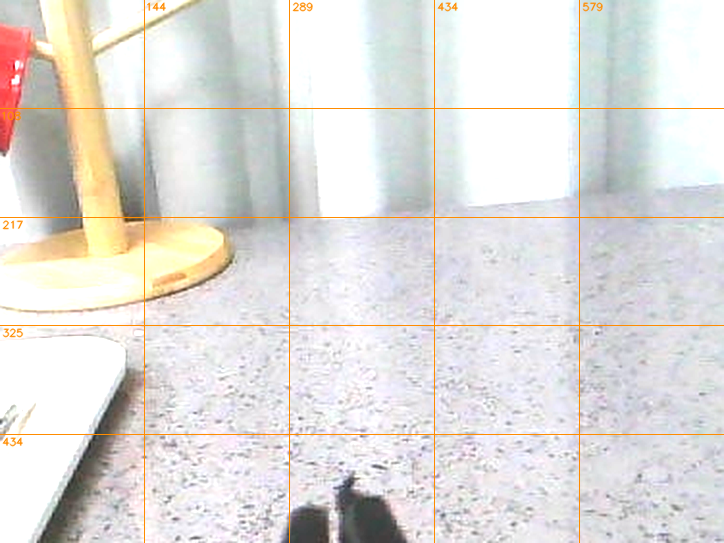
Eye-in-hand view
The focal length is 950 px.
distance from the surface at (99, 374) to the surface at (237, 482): 122 millimetres
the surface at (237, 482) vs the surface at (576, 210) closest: the surface at (237, 482)
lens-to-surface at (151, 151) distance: 658 millimetres
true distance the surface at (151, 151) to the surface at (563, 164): 285 millimetres
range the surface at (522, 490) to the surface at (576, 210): 354 millimetres
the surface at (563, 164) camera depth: 666 millimetres
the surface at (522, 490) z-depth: 318 millimetres
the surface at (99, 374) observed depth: 425 millimetres
